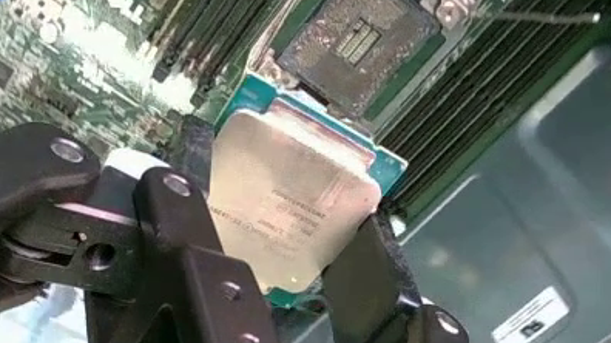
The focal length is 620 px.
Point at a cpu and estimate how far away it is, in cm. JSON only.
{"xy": [297, 192], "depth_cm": 14.6}
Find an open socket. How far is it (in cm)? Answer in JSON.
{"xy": [361, 30], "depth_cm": 28.3}
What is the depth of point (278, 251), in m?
0.15
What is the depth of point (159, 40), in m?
0.28
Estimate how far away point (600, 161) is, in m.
0.25
